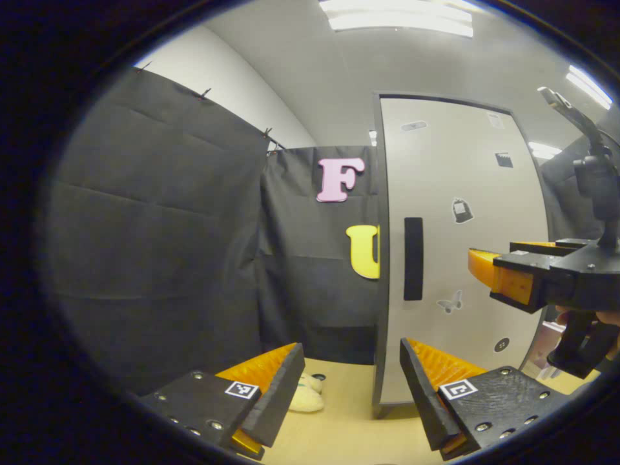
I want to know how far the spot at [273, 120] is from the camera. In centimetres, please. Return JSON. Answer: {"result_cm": 209.9}
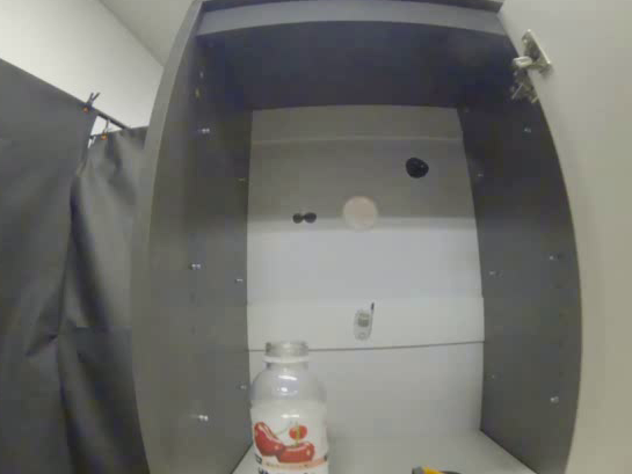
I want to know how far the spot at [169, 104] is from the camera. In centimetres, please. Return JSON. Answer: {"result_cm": 29.5}
